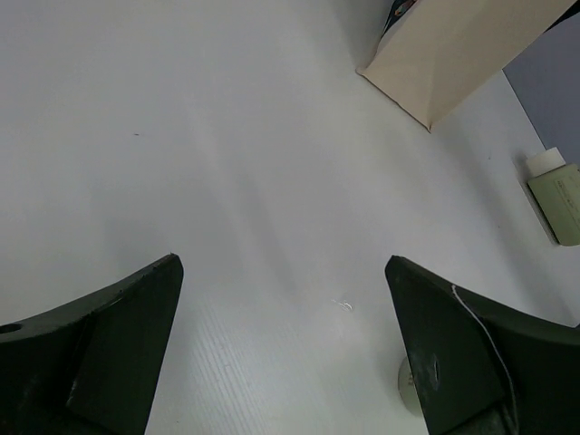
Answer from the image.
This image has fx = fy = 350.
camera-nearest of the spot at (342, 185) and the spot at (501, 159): spot at (342, 185)
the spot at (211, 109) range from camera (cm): 39.2
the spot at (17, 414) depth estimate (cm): 6.2
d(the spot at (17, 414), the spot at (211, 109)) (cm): 36.8
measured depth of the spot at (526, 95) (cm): 70.6
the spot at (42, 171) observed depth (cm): 30.4
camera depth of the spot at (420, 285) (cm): 11.7
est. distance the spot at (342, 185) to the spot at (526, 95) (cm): 53.6
